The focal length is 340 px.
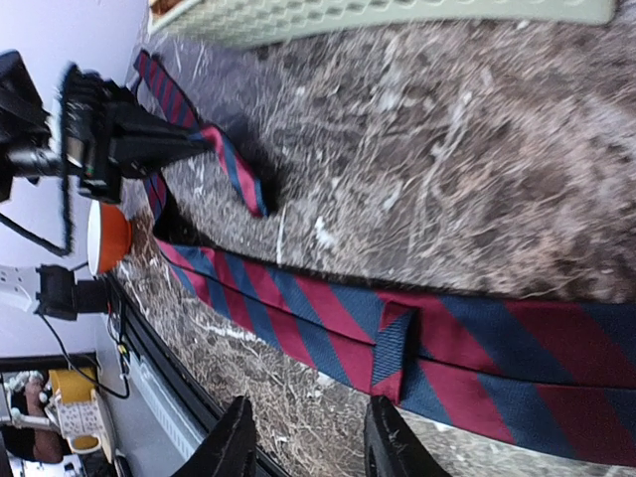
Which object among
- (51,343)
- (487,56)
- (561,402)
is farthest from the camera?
(51,343)

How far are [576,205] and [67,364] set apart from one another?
0.947 metres

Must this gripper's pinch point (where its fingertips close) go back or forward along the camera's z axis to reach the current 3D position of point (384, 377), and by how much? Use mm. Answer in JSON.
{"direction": "forward", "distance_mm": 45}

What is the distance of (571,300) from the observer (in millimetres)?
98

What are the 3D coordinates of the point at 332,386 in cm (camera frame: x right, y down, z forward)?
(1.3, 8.2, 17.8)

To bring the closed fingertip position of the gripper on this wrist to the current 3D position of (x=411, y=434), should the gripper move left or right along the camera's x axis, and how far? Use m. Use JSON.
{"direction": "right", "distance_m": 0.024}

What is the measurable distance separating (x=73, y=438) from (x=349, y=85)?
0.891 meters

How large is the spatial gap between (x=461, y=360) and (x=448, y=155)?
8.7 centimetres

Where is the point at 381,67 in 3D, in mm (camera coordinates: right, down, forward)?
(38, -91, 161)

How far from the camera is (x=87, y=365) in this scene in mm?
705

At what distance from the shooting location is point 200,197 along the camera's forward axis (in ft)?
0.968

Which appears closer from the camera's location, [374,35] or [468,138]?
[468,138]

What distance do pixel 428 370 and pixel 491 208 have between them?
73mm

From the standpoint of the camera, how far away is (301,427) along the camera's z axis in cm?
19.4

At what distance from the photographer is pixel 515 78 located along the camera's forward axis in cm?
11.3

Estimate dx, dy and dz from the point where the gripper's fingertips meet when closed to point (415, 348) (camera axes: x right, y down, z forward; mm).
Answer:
(46, -4, 45)

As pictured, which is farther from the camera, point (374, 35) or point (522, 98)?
point (374, 35)

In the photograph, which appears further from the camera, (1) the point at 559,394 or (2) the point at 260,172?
(2) the point at 260,172

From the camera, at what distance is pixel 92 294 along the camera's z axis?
50.9 cm

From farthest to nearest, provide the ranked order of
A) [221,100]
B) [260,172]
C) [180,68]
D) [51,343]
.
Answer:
[51,343], [180,68], [221,100], [260,172]

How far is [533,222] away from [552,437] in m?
0.084

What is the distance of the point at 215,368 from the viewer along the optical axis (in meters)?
0.270

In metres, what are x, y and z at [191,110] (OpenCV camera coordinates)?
(-0.122, -0.133, 0.322)

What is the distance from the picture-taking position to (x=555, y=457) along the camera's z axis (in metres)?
0.092

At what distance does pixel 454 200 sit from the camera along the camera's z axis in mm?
134

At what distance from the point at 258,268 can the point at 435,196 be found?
0.124m

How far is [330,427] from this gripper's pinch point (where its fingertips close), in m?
0.102
